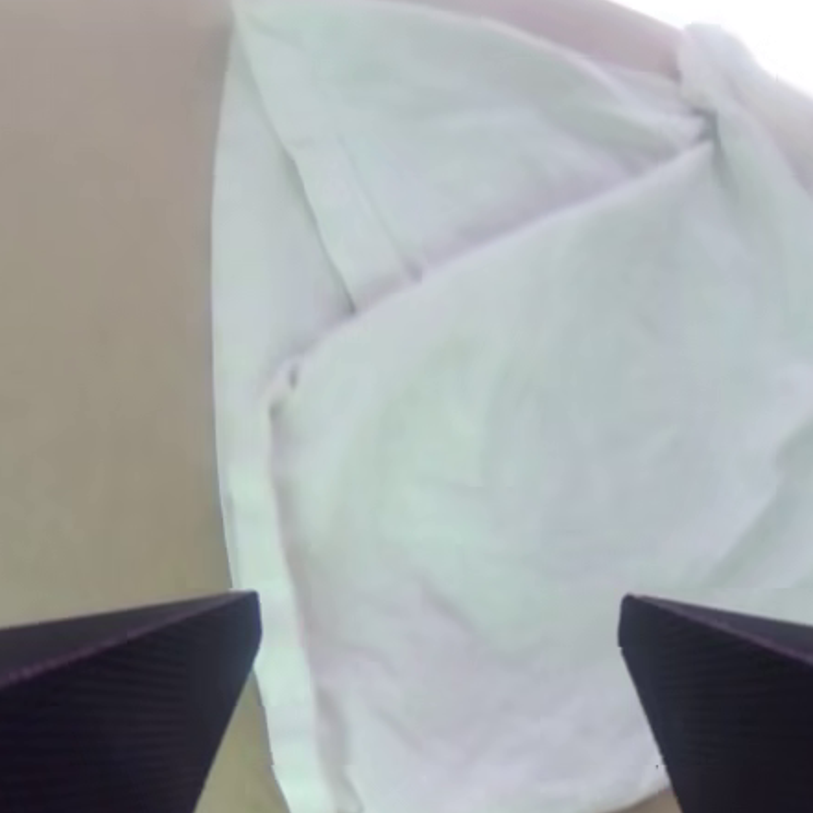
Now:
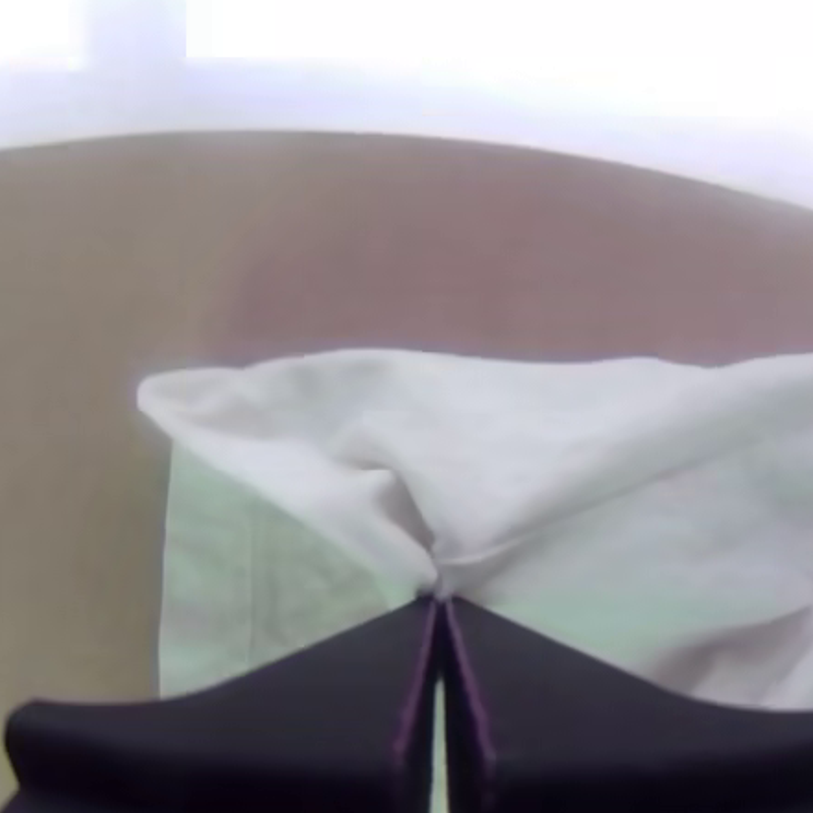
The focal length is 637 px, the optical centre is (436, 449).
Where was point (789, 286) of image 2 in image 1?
[602, 33]
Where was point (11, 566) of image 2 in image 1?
[106, 93]
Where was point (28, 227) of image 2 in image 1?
out of view
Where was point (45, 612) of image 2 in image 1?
[129, 116]
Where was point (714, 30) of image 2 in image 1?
out of view
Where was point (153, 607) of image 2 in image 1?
[210, 111]
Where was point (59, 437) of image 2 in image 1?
[147, 33]
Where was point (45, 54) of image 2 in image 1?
out of view
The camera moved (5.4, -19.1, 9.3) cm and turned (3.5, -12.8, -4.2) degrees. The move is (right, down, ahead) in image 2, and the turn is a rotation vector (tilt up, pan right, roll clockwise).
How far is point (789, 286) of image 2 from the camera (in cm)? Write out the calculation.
In image 1: (602, 33)
Lens distortion: too large to triangulate
Depth ≈ 27.3 cm
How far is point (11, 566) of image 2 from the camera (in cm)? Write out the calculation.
In image 1: (106, 93)
Lens distortion: too large to triangulate
Depth ≈ 16.9 cm
